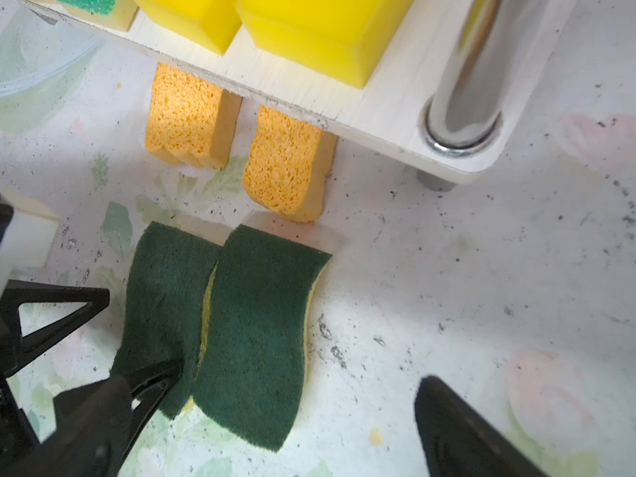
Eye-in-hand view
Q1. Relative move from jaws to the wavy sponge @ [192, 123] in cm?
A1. left: 5.7, up: 3.7, forward: 17.5

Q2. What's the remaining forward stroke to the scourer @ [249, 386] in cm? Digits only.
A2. 6.4

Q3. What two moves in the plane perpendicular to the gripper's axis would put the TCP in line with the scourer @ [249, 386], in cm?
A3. left: 1.3, down: 8.4

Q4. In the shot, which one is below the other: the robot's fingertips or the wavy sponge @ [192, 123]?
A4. the robot's fingertips

